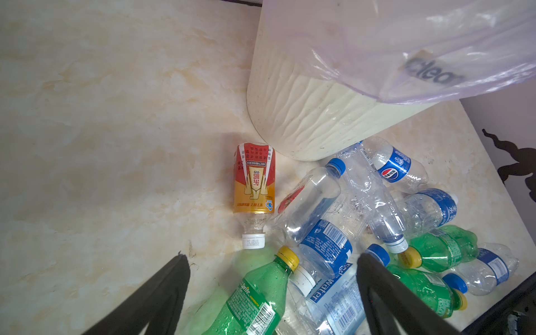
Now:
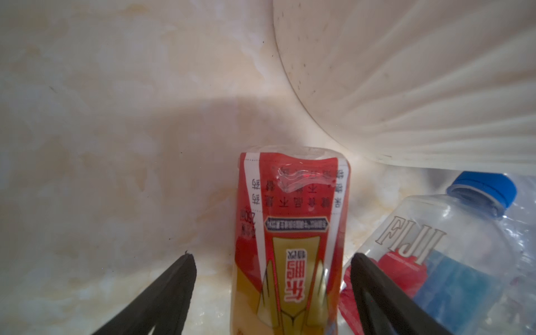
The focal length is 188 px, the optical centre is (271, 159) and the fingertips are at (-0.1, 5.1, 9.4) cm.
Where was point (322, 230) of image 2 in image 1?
[264, 165]
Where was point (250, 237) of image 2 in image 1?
[241, 169]
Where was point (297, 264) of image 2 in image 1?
[256, 175]
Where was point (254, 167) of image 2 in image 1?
[242, 147]
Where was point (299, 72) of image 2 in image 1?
[257, 122]
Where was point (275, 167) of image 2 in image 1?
[248, 147]
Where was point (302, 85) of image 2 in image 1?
[258, 127]
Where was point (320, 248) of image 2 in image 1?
[264, 171]
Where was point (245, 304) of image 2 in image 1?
[240, 191]
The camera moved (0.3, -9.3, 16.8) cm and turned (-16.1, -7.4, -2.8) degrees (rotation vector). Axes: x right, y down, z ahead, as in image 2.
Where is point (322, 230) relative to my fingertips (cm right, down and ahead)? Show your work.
Same point in image 1: (264, 165)
Lens distortion: small
Without the rotation = (264, 165) rotated by (16.1, 7.4, 2.8) degrees = (290, 111)
Disparity in y = 111 - 230 = -119 px
Pixels from centre = 111 - 159 = -48 px
Depth = (focal length * move down - pixels from centre * move ahead) / disparity = (188 * (-9.3) - (-48) * 16.8) / (-119) = (-1748.4 - (-806.4)) / (-119) = -942 / (-119) = 7.9 cm
Right of the camera: about 2.2 cm
Down from the camera: about 2.8 cm
Offset = (right, down, depth) - fingertips = (2.2, 2.8, 7.9) - (-0.1, 5.1, 9.4) = (2.3, -2.3, -1.5) cm
Between the fingers? no
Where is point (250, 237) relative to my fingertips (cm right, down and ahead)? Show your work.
Same point in image 1: (241, 169)
Lens distortion: small
Without the rotation = (241, 169) rotated by (16.1, 7.4, 2.8) degrees = (266, 115)
Disparity in y = 115 - 237 = -122 px
Pixels from centre = 115 - 159 = -44 px
Depth = (focal length * move down - pixels from centre * move ahead) / disparity = (188 * (-9.3) - (-44) * 16.8) / (-122) = (-1748.4 - (-739.2)) / (-122) = -1009.2 / (-122) = 8.3 cm
Right of the camera: about -0.9 cm
Down from the camera: about 3.2 cm
Offset = (right, down, depth) - fingertips = (-0.9, 3.2, 8.3) - (-0.1, 5.1, 9.4) = (-0.8, -1.9, -1.1) cm
Between the fingers? no
